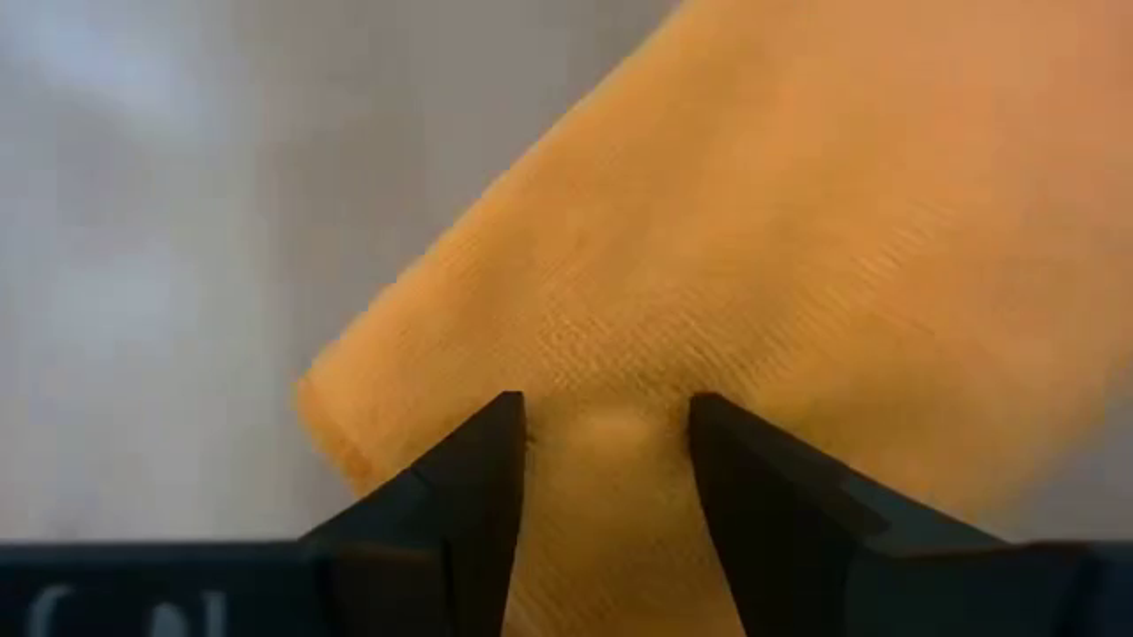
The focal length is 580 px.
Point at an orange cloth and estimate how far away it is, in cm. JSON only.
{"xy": [808, 229], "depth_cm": 11.4}
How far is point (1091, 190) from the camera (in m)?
0.106
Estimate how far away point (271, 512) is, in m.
0.136
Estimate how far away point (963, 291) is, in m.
0.107
